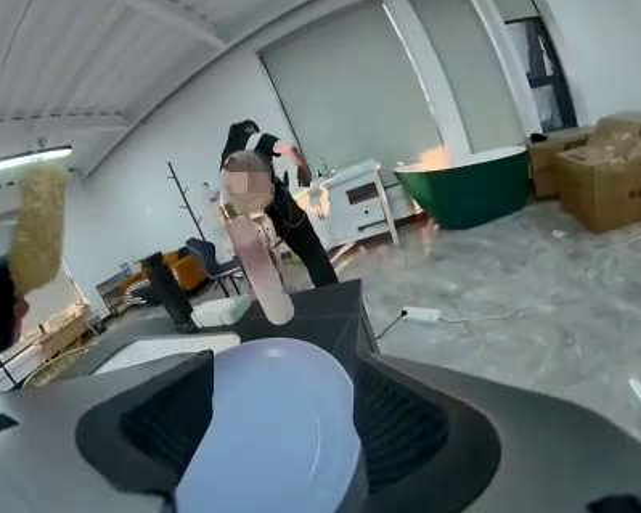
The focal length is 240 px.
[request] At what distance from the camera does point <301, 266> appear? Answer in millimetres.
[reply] 2688
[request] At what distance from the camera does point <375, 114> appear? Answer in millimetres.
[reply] 2466
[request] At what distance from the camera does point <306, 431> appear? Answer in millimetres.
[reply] 199
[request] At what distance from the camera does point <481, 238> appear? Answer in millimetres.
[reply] 1852
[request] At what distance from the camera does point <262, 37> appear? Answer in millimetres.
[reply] 2197
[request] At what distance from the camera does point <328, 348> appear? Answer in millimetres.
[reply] 297
